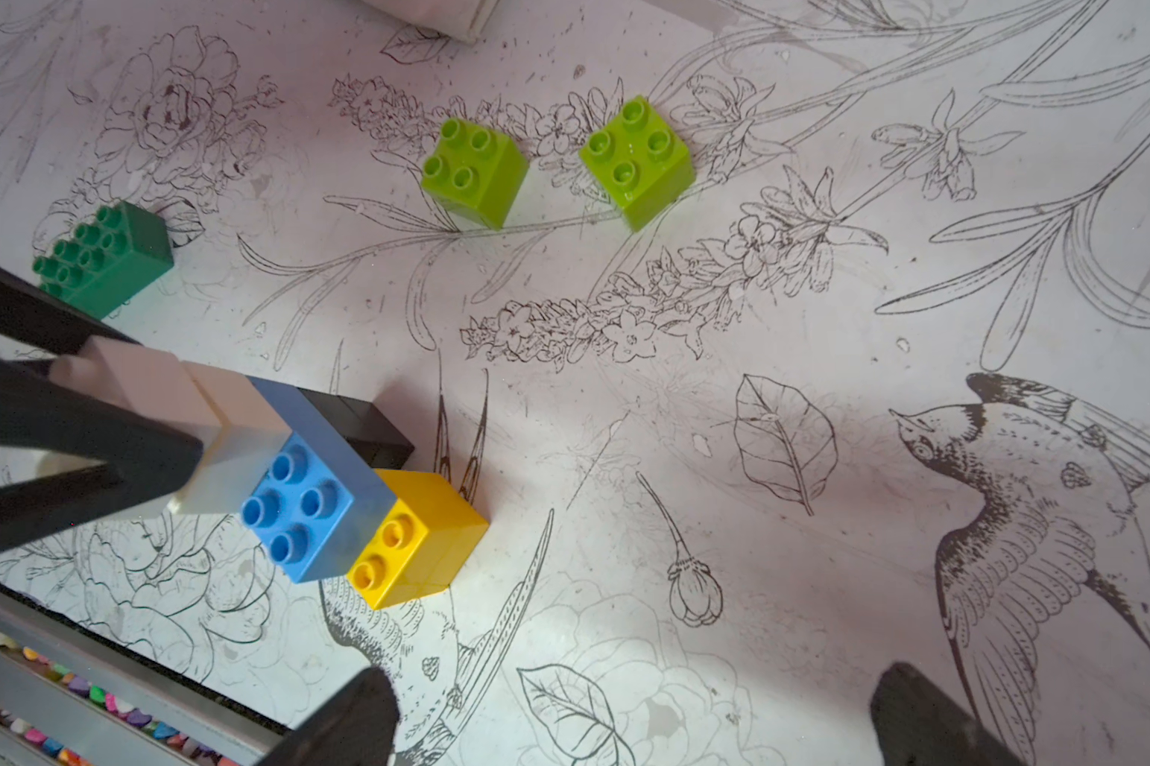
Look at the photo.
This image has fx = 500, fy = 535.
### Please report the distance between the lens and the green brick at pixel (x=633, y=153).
18.7 cm

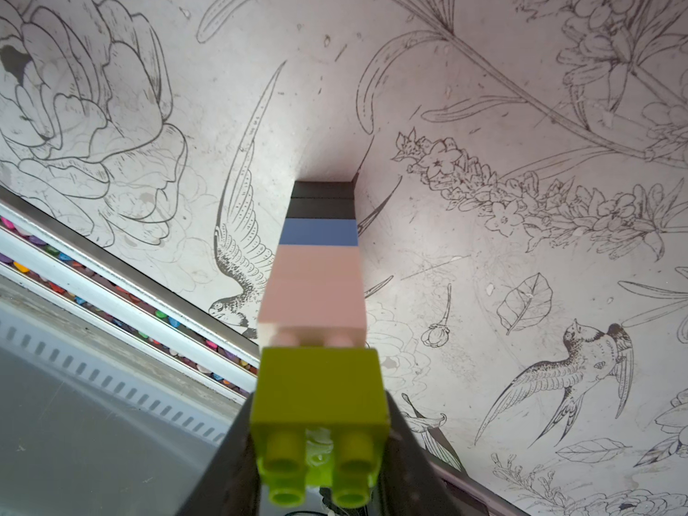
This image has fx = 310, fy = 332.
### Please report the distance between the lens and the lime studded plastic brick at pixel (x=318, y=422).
6.3 cm

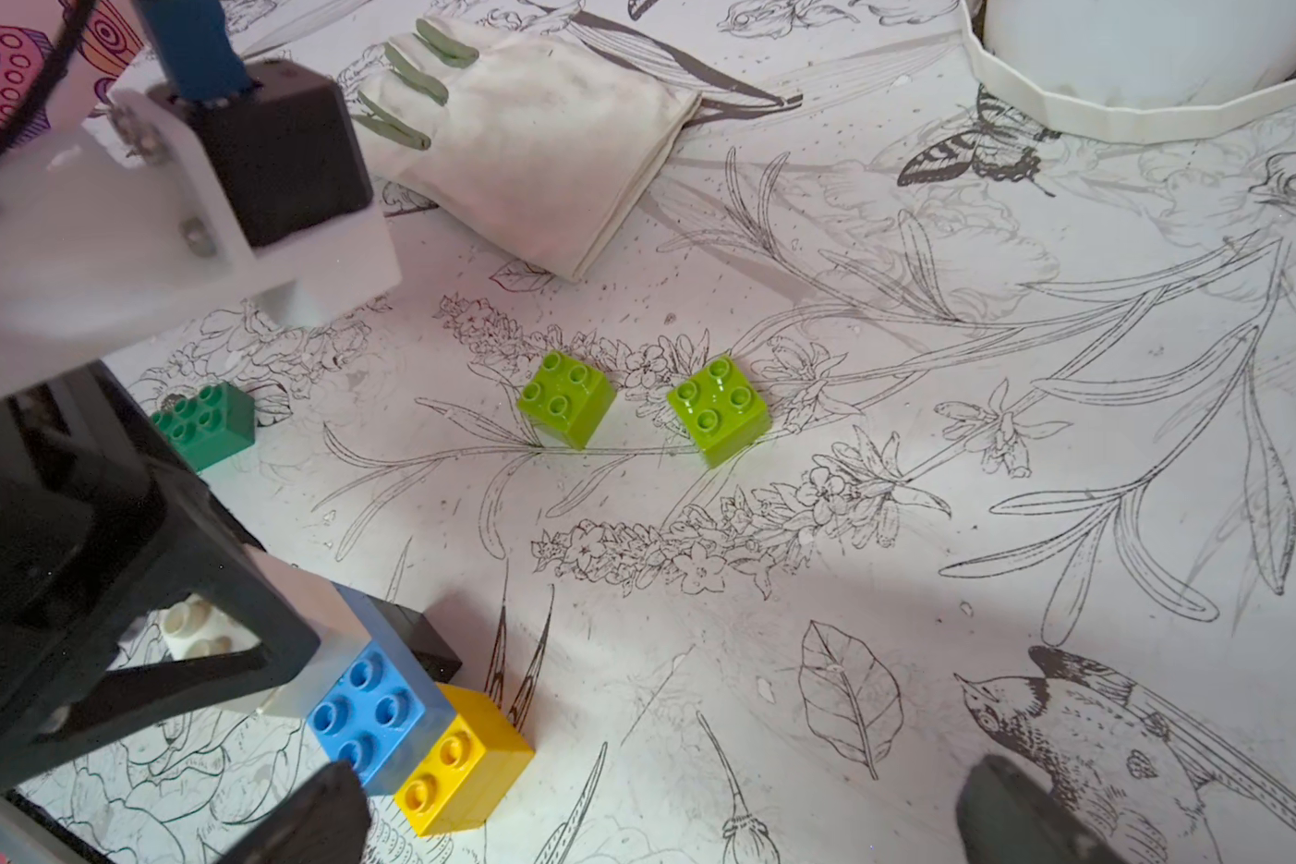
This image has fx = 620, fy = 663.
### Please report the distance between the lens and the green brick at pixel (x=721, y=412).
25.3 cm

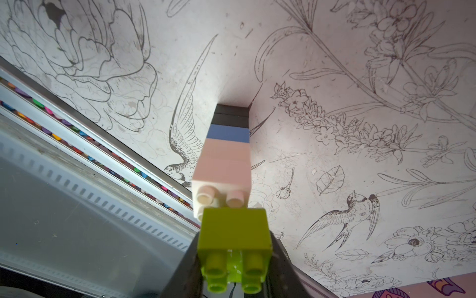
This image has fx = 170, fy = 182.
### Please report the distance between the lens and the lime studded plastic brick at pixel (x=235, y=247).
6.3 cm

